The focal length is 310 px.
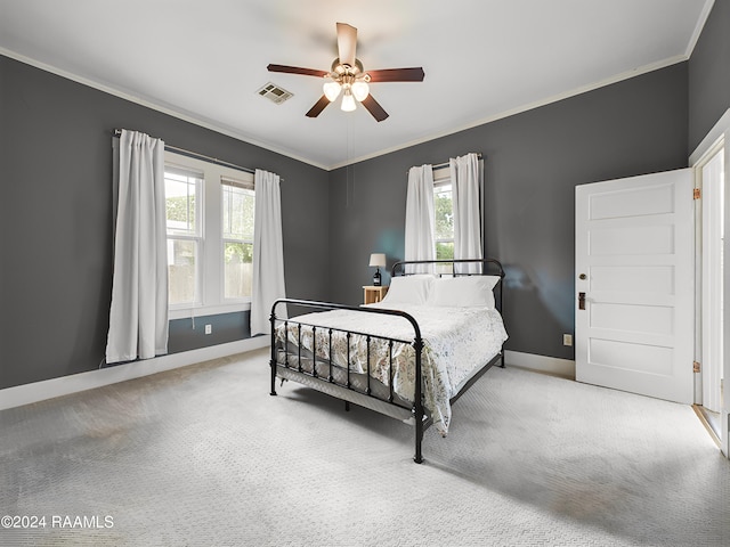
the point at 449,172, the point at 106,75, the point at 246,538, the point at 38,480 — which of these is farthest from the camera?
the point at 449,172

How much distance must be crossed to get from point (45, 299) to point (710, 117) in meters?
5.50

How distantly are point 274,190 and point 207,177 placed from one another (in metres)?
0.89

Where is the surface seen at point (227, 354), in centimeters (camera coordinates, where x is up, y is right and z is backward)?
(-106, -179, -402)

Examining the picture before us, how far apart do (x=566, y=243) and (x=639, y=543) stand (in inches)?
104

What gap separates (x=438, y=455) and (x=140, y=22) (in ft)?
11.9

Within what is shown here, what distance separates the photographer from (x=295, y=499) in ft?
5.12

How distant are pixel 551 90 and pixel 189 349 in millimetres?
4908

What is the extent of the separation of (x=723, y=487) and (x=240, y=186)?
4.93 meters

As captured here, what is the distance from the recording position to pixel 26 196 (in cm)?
261

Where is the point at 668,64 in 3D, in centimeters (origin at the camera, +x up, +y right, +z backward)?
(187, 271, -276)

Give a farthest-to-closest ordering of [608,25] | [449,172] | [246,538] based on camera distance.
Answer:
[449,172] > [608,25] > [246,538]

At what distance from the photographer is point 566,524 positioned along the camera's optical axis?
4.56ft

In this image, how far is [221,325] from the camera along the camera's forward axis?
3.98 meters

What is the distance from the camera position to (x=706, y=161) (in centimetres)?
240

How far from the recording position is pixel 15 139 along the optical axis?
2.55m

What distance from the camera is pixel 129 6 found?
2121 mm

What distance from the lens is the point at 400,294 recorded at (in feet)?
12.6

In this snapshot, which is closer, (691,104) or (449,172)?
(691,104)

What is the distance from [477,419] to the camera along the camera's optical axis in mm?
2348

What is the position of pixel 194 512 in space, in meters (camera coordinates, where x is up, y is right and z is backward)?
(-1.14, -0.81, -1.48)

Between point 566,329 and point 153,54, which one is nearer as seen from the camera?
point 153,54
